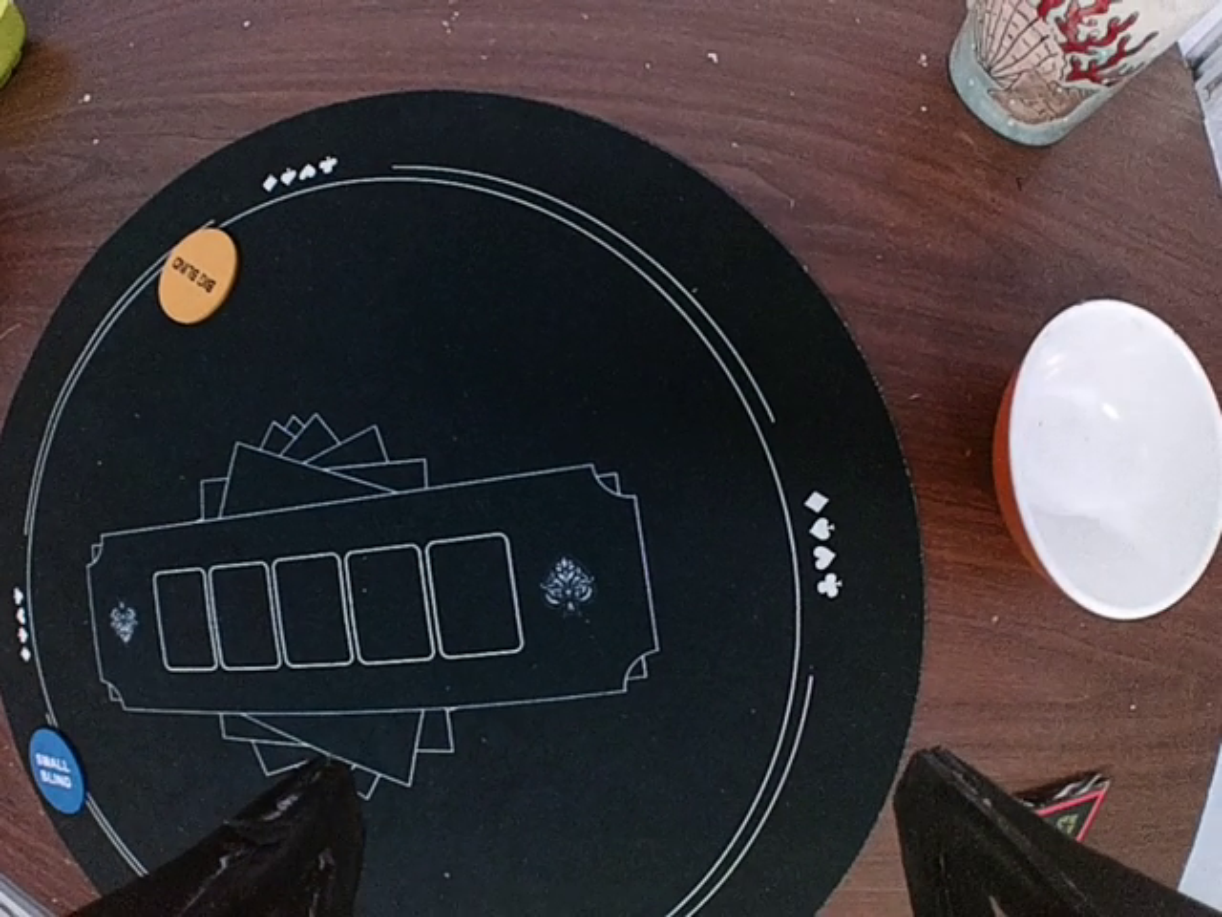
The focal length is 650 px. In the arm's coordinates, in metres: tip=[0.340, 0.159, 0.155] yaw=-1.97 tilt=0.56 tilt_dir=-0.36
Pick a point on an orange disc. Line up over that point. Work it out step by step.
Orange disc: pixel (201, 266)
Going straight down, the gripper lands at: (636, 660)
Gap right in the image ≈ -0.204 m
Gap up in the image ≈ 0.171 m
Image right, in the arm's axes = (cos(yaw), sin(yaw)) = (cos(-1.97), sin(-1.97)) = (-0.389, -0.921)
Image up, in the arm's axes = (-sin(yaw), cos(yaw)) = (0.921, -0.389)
Move = gap right × image right + gap up × image up = -0.204 × (-0.389, -0.921) + 0.171 × (0.921, -0.389) = (0.237, 0.121) m
Target = tip + move = (0.340, 0.159) + (0.237, 0.121) = (0.577, 0.280) m
Distance to move = √(0.237² + 0.121²) = 0.266 m
Lined up to begin with (within 0.02 m)? 0.266 ≥ 0.02, so no
